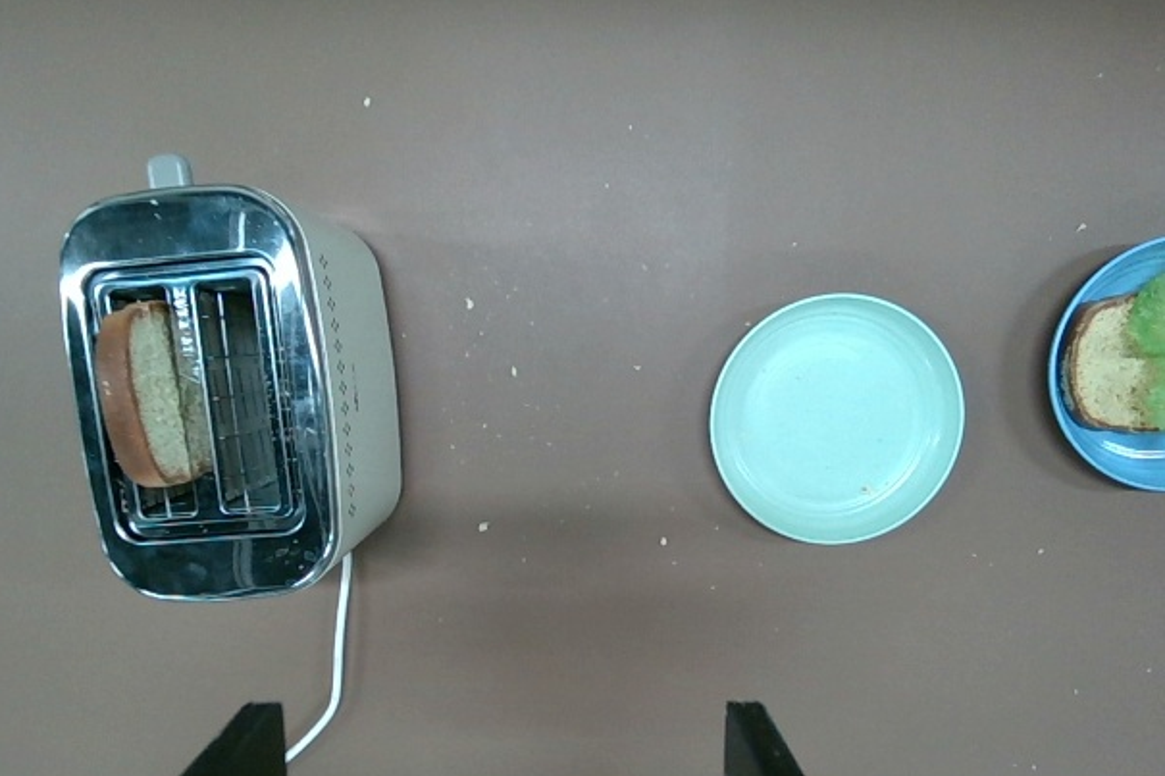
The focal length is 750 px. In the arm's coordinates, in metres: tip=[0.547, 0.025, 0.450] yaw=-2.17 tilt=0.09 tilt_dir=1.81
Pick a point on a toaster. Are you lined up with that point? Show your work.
Toaster: at (268, 287)
Spot straight below the gripper: (574, 426)
Offset right in the image ≈ -0.169 m
Offset up in the image ≈ 0.110 m
Image right, in the arm's axes = (cos(yaw), sin(yaw)) = (cos(-2.17), sin(-2.17)) = (-0.564, -0.826)
Image up, in the arm's axes = (-sin(yaw), cos(yaw)) = (0.826, -0.564)
Move = offset right × image right + offset up × image up = -0.169 × (-0.564, -0.826) + 0.110 × (0.826, -0.564) = (0.186, 0.078) m
New position = tip + move = (0.547, 0.025) + (0.186, 0.078) = (0.733, 0.103) m
Distance to move = √(0.186² + 0.078²) = 0.202 m
Lined up (within 0.02 m)? 0.202 ≥ 0.02, so no
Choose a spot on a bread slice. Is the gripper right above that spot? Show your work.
Bread slice: at (153, 403)
Spot straight below the gripper: (574, 426)
Offset right in the image ≈ -0.224 m
Offset up in the image ≈ 0.047 m
Image right, in the arm's axes = (cos(yaw), sin(yaw)) = (cos(-2.17), sin(-2.17)) = (-0.564, -0.826)
Image up, in the arm's axes = (-sin(yaw), cos(yaw)) = (0.826, -0.564)
Move = offset right × image right + offset up × image up = -0.224 × (-0.564, -0.826) + 0.047 × (0.826, -0.564) = (0.165, 0.159) m
New position = tip + move = (0.547, 0.025) + (0.165, 0.159) = (0.712, 0.184) m
Distance to move = √(0.165² + 0.159²) = 0.229 m
Lined up (within 0.02 m)? 0.229 ≥ 0.02, so no
